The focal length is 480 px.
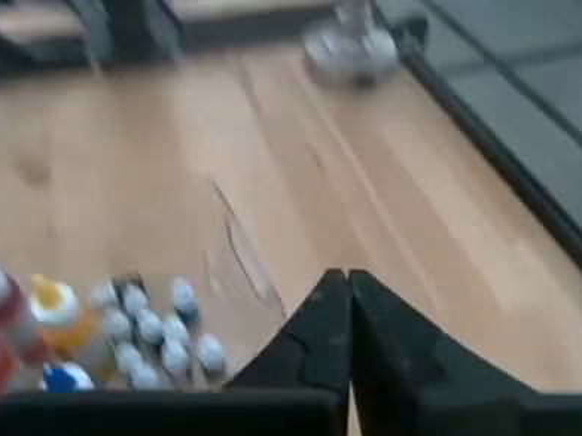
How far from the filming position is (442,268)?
0.456 m

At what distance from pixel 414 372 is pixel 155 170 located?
50.5 cm

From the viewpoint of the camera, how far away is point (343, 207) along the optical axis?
506 mm

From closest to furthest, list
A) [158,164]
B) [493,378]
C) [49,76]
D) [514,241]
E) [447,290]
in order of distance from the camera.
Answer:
[493,378]
[447,290]
[514,241]
[158,164]
[49,76]

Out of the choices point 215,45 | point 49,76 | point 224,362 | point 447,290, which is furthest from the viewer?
point 215,45

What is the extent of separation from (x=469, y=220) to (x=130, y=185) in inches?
14.14

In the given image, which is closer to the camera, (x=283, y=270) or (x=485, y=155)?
(x=283, y=270)

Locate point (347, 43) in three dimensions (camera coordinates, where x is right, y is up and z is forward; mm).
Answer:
(76, 231, 642)

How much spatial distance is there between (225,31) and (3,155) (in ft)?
1.118

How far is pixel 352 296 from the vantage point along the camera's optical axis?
9.0 centimetres

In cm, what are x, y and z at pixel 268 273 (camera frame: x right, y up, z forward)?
(-2.0, -5.1, 44.9)

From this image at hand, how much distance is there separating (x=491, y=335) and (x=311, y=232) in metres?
0.189

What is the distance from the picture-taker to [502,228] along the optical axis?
19.28 inches

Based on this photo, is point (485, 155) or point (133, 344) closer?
point (133, 344)

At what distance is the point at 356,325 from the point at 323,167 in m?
0.467

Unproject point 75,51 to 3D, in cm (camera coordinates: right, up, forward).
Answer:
(-28.7, 22.3, 65.4)

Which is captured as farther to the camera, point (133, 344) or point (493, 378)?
point (133, 344)

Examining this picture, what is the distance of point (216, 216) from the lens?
49.3 centimetres

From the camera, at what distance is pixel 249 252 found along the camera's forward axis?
46.5cm

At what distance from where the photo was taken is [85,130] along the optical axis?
0.579 meters

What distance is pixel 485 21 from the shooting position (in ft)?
8.440

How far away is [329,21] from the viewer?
0.733m

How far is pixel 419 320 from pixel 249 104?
56.7cm
